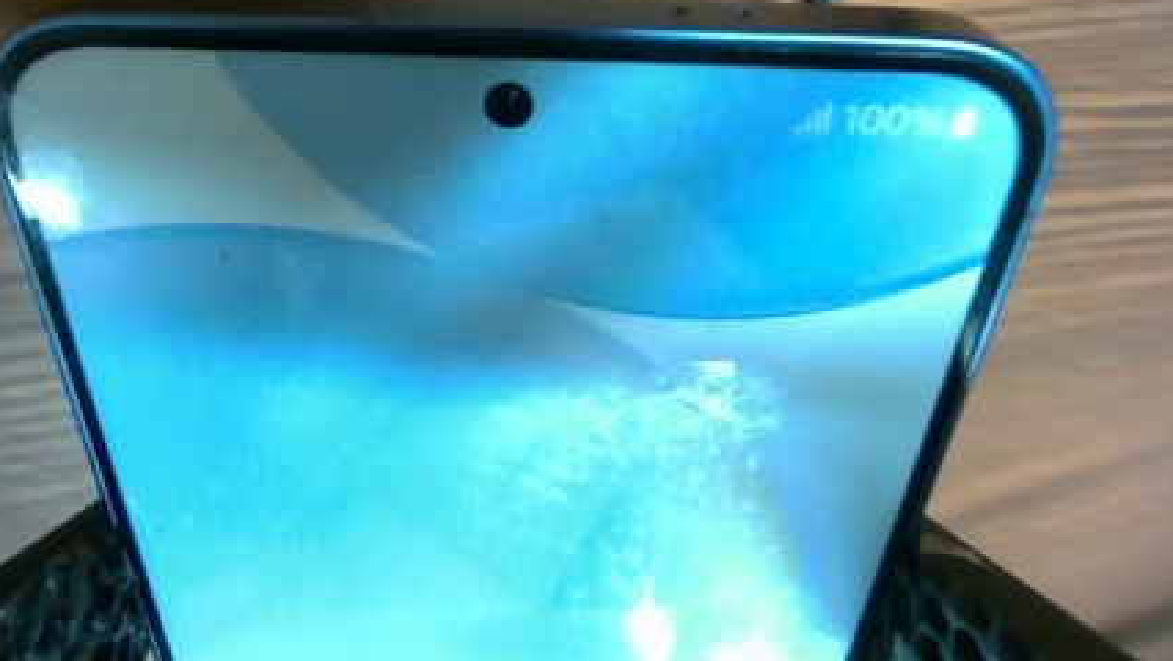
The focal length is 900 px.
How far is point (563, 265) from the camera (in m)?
0.069
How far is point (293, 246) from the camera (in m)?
0.069
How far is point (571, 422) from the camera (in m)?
0.077
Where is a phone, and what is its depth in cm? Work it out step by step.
Pixel: (519, 271)
Edges: (61, 363), (976, 363)
Apparent size = 976 - 61 = 915 px
Physical size: about 7.6 cm
Distance from the camera = focal length * physical size / apparent size = 900 * 7.6 / 915 = 7.5 cm
